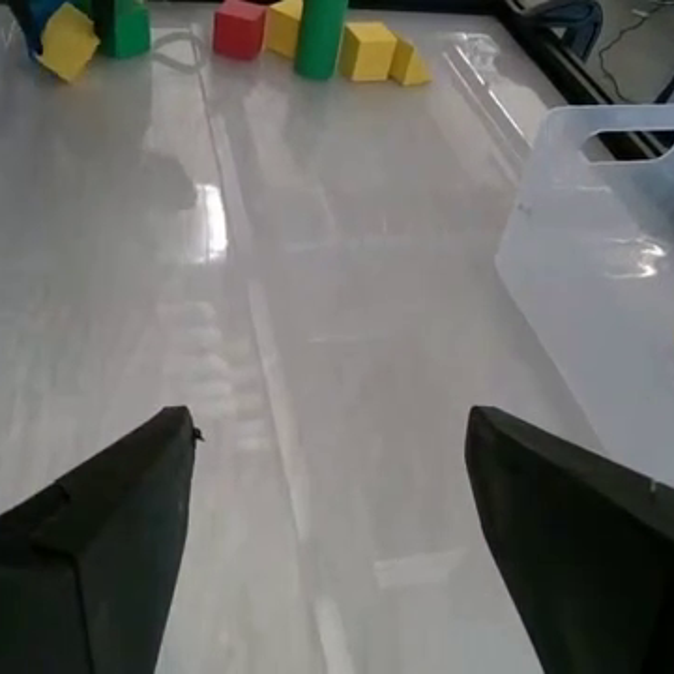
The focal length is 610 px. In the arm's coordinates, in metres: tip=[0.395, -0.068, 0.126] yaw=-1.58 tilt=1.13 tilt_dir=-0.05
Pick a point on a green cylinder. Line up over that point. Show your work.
Green cylinder: pixel (324, 38)
Spot straight below the gripper: (258, 658)
Offset right in the picture: about 0.035 m
Offset up in the picture: about 0.389 m
Picture right, in the arm's axes = (cos(yaw), sin(yaw)) = (cos(-1.58), sin(-1.58)) = (-0.009, -1.000)
Picture up, in the arm's axes = (-sin(yaw), cos(yaw)) = (1.000, -0.009)
Move = offset right * picture right + offset up * picture up = 0.035 * (-0.009, -1.000) + 0.389 * (1.000, -0.009) = (0.389, -0.039) m
Goal = tip + move = (0.395, -0.068) + (0.389, -0.039) = (0.784, -0.107) m
Length of the move = sqrt(0.389^2 + (-0.039)^2) = 0.391 m
Lined up to begin with (within 0.02 m)? 0.391 >= 0.02, so no
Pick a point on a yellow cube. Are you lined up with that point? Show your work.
Yellow cube: pixel (281, 29)
Spot straight below the gripper: (258, 658)
Offset right in the picture: about 0.006 m
Offset up in the picture: about 0.422 m
Picture right, in the arm's axes = (cos(yaw), sin(yaw)) = (cos(-1.58), sin(-1.58)) = (-0.009, -1.000)
Picture up, in the arm's axes = (-sin(yaw), cos(yaw)) = (1.000, -0.009)
Move = offset right * picture right + offset up * picture up = 0.006 * (-0.009, -1.000) + 0.422 * (1.000, -0.009) = (0.422, -0.010) m
Goal = tip + move = (0.395, -0.068) + (0.422, -0.010) = (0.817, -0.078) m
Length of the move = sqrt(0.422^2 + (-0.010)^2) = 0.422 m
Lined up (within 0.02 m)? 0.422 >= 0.02, so no
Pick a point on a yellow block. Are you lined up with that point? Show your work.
Yellow block: pixel (369, 40)
Spot straight below the gripper: (258, 658)
Offset right in the picture: about 0.069 m
Offset up in the picture: about 0.398 m
Picture right, in the arm's axes = (cos(yaw), sin(yaw)) = (cos(-1.58), sin(-1.58)) = (-0.009, -1.000)
Picture up, in the arm's axes = (-sin(yaw), cos(yaw)) = (1.000, -0.009)
Move = offset right * picture right + offset up * picture up = 0.069 * (-0.009, -1.000) + 0.398 * (1.000, -0.009) = (0.397, -0.073) m
Goal = tip + move = (0.395, -0.068) + (0.397, -0.073) = (0.792, -0.141) m
Length of the move = sqrt(0.397^2 + (-0.073)^2) = 0.404 m
Lined up (within 0.02 m)? 0.404 >= 0.02, so no
